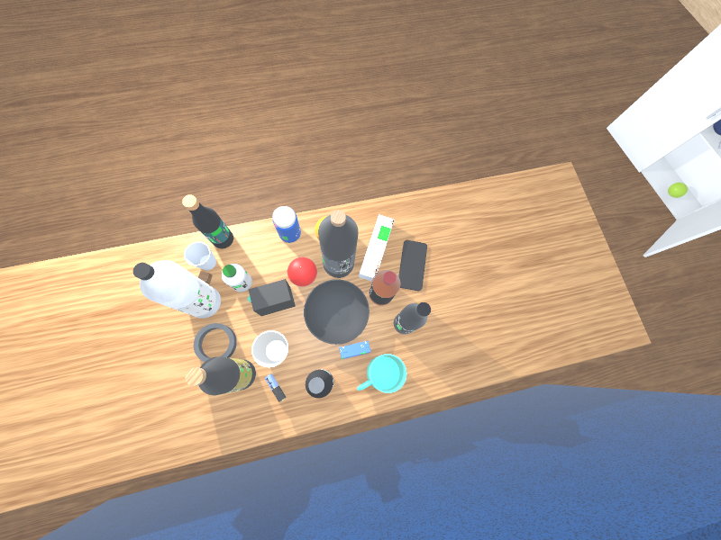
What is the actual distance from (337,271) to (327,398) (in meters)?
0.324

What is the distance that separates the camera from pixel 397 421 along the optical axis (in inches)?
58.73

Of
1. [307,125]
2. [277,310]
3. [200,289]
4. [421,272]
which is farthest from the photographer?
[307,125]

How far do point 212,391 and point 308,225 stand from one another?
0.512 m

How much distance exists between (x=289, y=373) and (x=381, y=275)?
35.0 centimetres

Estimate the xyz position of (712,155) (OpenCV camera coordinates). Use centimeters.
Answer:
(172.2, -56.2, 173.0)

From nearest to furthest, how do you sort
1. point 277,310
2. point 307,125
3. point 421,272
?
point 277,310, point 421,272, point 307,125

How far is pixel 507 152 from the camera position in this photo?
1.890 meters

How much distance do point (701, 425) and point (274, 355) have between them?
3.033ft

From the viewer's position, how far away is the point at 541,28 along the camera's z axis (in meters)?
2.148

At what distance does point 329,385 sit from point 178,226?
129.4 centimetres

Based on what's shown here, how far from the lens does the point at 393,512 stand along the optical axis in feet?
2.102

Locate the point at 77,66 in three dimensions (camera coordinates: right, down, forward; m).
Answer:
(-1.507, -1.089, 1.885)

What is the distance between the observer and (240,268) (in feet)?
2.903

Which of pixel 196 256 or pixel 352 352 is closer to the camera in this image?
pixel 352 352

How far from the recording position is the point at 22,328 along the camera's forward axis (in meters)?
0.900

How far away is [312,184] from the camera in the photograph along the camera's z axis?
177.2cm

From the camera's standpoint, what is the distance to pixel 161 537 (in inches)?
31.55

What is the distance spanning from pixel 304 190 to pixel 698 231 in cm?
175.9

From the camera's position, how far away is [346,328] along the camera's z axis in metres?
0.941

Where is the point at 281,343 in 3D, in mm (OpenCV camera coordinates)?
(-206, 192, 923)

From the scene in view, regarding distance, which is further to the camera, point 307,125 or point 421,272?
point 307,125

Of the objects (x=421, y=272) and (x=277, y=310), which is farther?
(x=421, y=272)
